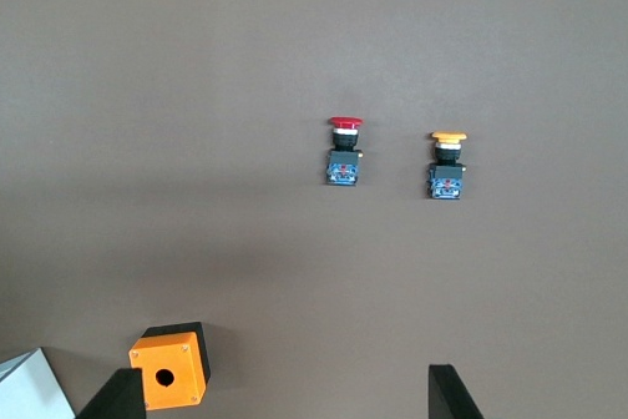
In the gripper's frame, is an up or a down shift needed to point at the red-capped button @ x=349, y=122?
It's up.

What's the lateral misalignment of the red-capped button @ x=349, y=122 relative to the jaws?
5.0 cm right, roughly.

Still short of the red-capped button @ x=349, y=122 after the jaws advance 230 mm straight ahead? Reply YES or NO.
YES

